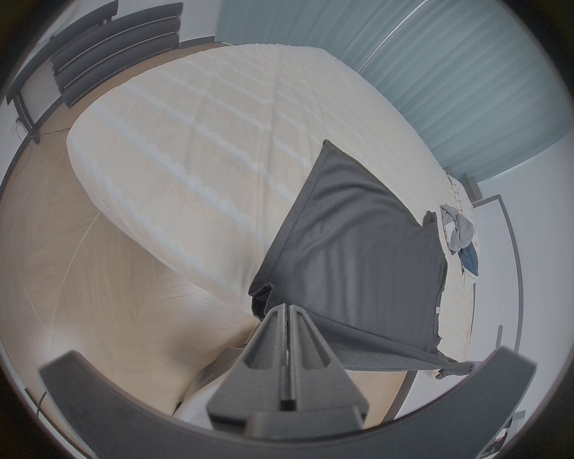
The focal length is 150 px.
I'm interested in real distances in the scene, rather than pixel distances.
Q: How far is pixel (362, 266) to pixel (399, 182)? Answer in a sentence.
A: From pixel (362, 266) to pixel (399, 182) it is 336 mm.
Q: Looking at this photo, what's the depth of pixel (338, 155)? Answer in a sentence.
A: Seen from the camera, pixel (338, 155) lies at a depth of 287 mm.
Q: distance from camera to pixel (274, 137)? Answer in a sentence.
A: Pixel (274, 137) sits 245 mm from the camera.
